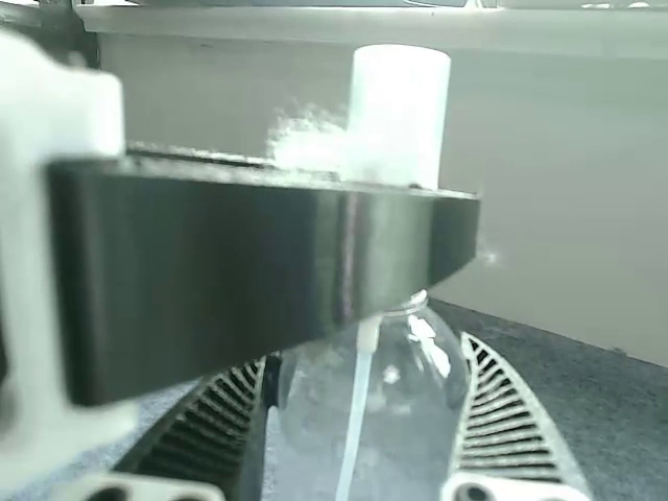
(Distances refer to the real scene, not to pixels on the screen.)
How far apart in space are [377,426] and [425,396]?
13 millimetres

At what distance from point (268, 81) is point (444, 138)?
0.223m

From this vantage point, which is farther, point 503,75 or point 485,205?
point 485,205

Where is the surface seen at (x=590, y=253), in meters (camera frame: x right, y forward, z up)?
(0.213, 0.413, -0.002)

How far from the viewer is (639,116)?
36.7 centimetres

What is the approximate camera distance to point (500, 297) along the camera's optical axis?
0.465 meters

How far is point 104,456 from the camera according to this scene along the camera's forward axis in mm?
269

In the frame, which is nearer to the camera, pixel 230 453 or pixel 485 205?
pixel 230 453

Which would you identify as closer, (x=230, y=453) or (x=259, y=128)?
(x=230, y=453)

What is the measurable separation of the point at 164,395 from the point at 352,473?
0.255m

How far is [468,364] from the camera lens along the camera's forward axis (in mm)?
114

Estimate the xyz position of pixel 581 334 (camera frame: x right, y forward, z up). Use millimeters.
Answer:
(217, 436, -77)

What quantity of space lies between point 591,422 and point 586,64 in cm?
27.2

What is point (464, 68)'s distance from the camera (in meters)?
0.422

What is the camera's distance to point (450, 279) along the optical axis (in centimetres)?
48.7

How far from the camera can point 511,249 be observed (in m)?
0.447

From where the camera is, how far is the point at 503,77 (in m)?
0.408

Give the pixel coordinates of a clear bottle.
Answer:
(371, 408)
